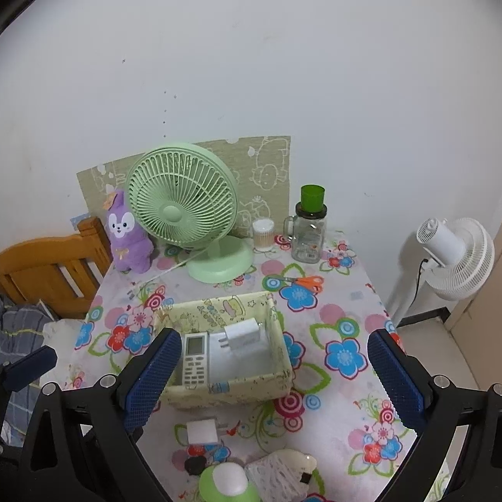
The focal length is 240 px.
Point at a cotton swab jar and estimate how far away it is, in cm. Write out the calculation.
Position in the image: (263, 234)
Opposite edges: (262, 218), (263, 251)
Size in pixels = √((263 − 262)² + (251 − 218)²) = 33 px
Physical size ≈ 8.6 cm
Depth = focal length × physical size ÷ size in pixels = 240 × 8.6 ÷ 33 = 62.5 cm
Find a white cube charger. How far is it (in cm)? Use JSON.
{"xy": [201, 431], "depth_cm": 27.4}
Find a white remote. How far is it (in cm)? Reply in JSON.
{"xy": [194, 361], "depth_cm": 36.2}
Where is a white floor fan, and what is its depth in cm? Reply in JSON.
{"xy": [453, 257], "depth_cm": 58.5}
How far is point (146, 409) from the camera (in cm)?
6.8
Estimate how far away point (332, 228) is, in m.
0.710
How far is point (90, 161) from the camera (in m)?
0.452
